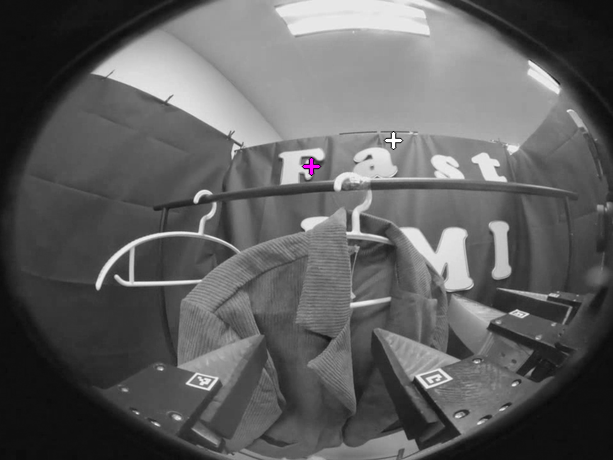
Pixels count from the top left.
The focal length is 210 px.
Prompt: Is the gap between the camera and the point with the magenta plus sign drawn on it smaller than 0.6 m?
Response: No

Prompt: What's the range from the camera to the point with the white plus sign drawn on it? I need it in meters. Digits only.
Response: 0.997

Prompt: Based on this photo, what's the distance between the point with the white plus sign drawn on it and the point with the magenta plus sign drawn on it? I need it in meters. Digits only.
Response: 0.511

